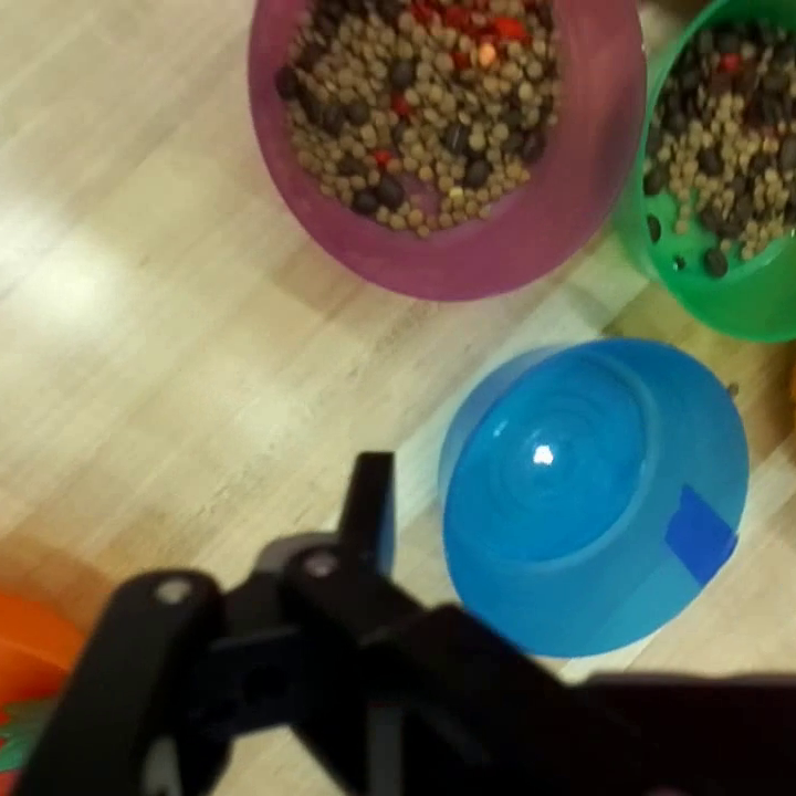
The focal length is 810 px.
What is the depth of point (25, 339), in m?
0.255
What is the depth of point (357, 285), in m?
0.285
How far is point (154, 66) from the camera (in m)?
0.245
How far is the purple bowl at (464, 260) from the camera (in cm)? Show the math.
Actual span ≈ 12.4 cm
Edges: (260, 150), (637, 150)
Apparent span = 637 − 260 = 377 px
Distance from the camera = focal length × actual span / apparent span = 810 × 12.4 / 377 = 26.6 cm
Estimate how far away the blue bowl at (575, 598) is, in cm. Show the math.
Actual span ≈ 11.6 cm
Edges: (443, 501), (746, 496)
Apparent span = √((746 − 443)² + (501 − 496)²) = 303 px
Distance from the camera = focal length × actual span / apparent span = 810 × 11.6 / 303 = 31.0 cm
